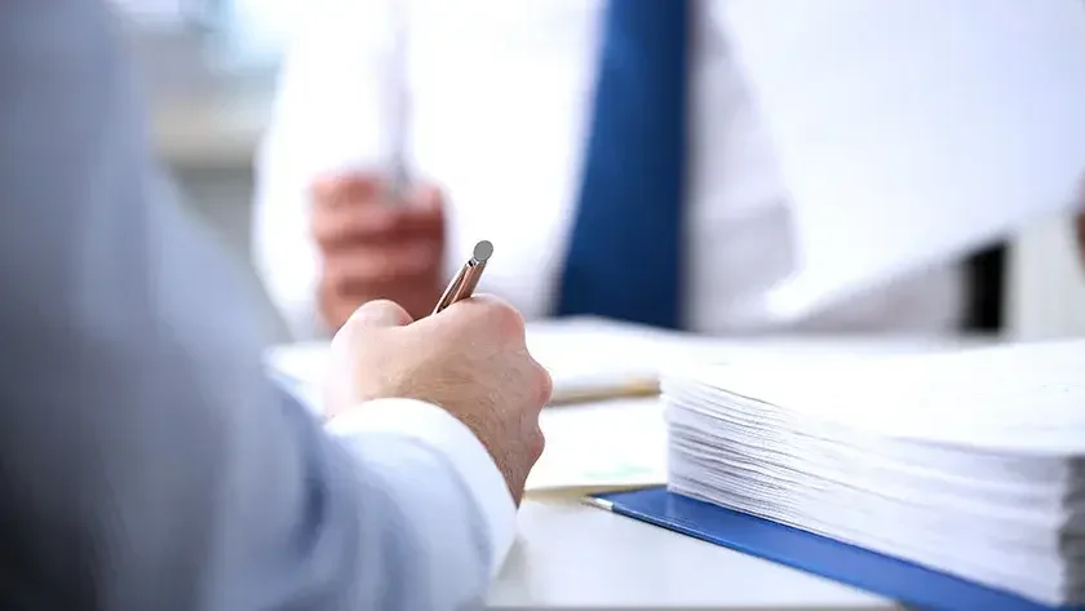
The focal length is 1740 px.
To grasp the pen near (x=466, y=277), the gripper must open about 1 cm.
